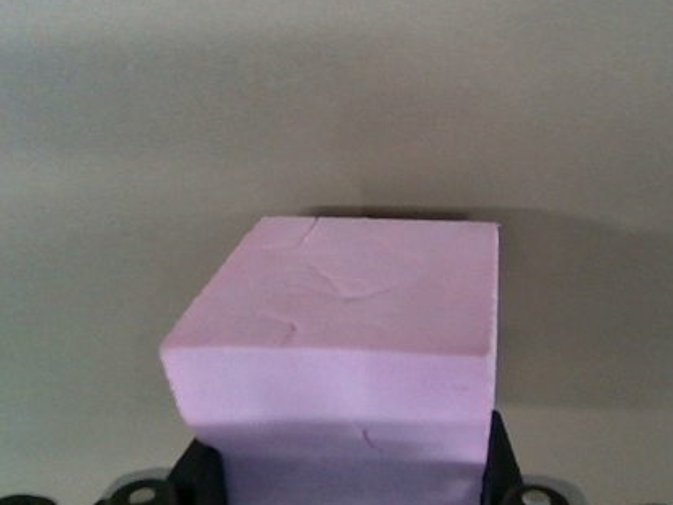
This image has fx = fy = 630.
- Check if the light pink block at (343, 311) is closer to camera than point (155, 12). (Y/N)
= Y
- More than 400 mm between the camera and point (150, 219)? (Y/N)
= N
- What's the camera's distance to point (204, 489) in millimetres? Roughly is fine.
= 133
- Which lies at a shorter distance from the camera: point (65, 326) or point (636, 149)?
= point (636, 149)
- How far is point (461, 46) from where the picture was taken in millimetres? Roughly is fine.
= 154
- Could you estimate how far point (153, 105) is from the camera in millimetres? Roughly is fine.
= 176
